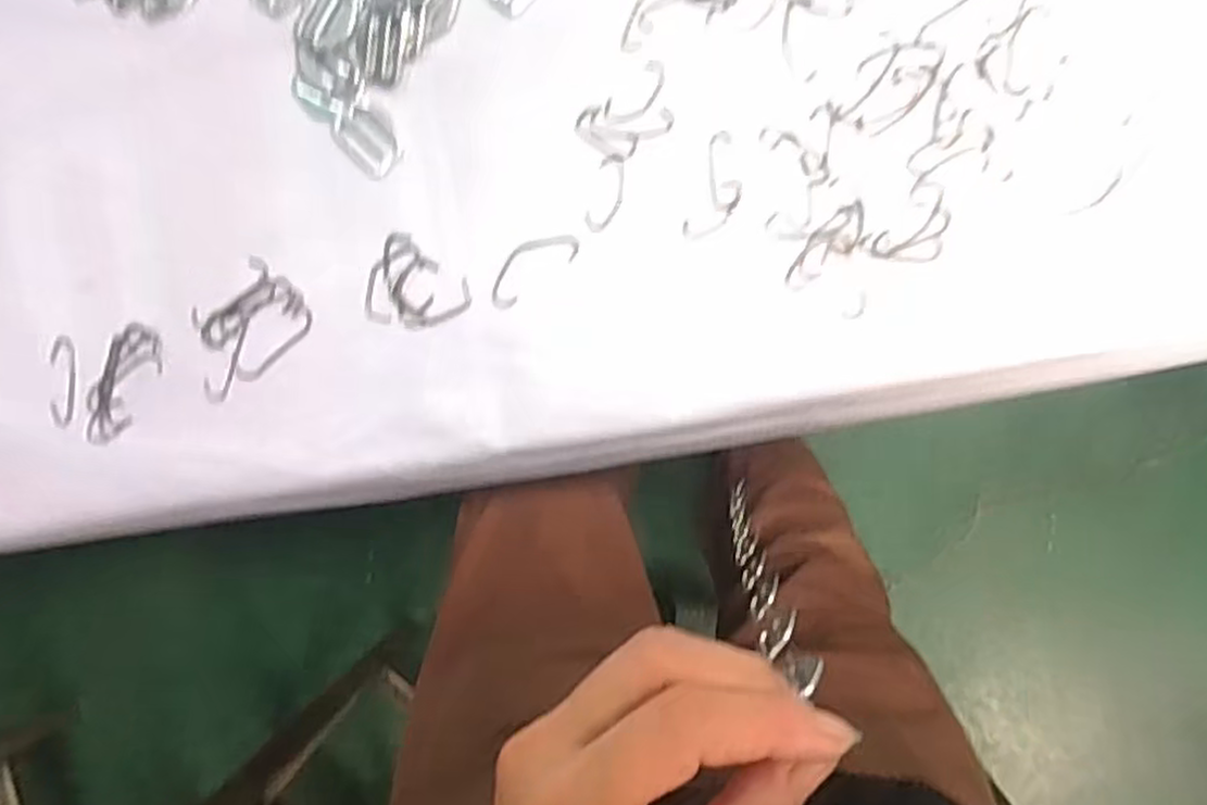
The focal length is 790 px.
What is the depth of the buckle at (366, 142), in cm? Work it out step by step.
Edges: (345, 112), (395, 166)
Physical size ≈ 3.3 cm
Size in the image = sqrt((395 - 345)^2 + (166 - 112)^2) = 74 px
Distance from the camera = focal length * physical size / size in the image = 790 * 3.3 / 74 = 35.2 cm
